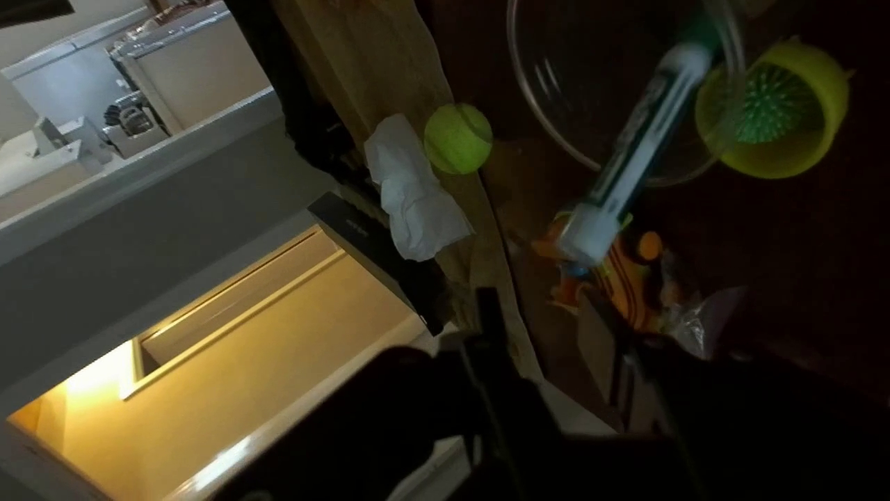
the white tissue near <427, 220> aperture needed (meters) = 0.074
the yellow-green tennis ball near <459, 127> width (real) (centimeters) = 6.1
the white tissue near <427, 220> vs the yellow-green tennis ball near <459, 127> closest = yellow-green tennis ball
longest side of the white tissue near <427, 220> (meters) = 0.158
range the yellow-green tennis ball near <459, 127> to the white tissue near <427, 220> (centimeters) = 18.9
